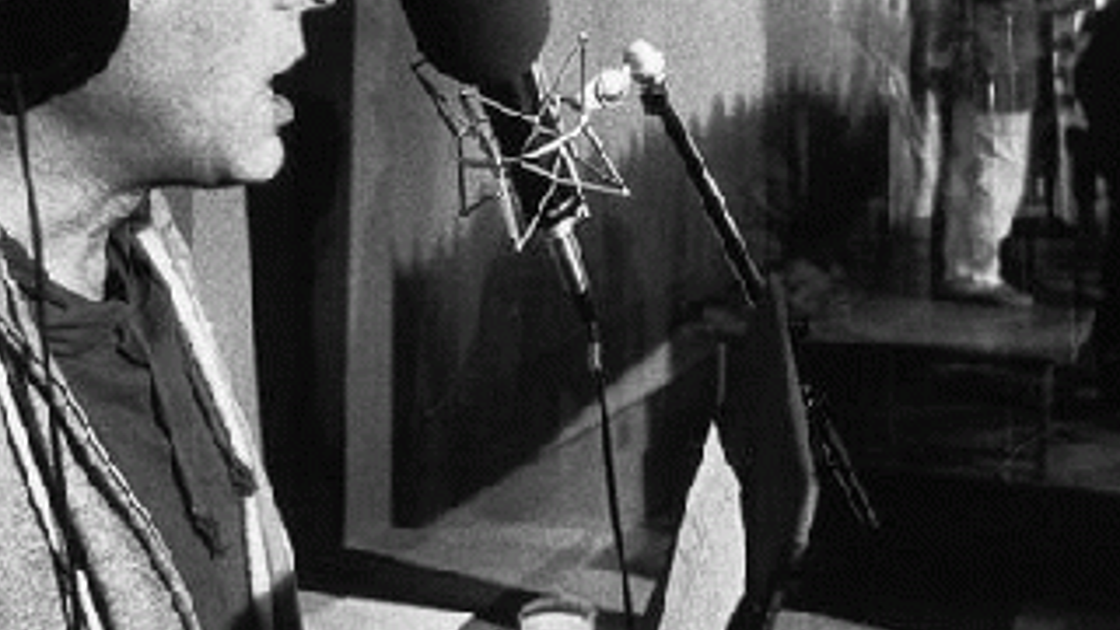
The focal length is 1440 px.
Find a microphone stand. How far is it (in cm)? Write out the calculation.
Location: (754, 295)
Edges: (645, 75), (873, 530)
Apparent size = √((873 − 645)² + (530 − 75)²) = 509 px
Physical size ≈ 27.2 cm
Depth = focal length × physical size / apparent size = 1440 × 27.2 / 509 = 77.0 cm
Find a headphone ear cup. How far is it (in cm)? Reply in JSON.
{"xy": [22, 1], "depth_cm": 69.9}
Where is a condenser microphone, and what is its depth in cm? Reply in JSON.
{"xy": [491, 36], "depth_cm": 83.0}
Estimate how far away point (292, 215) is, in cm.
122.6
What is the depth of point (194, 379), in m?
0.881
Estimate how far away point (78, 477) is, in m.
0.730
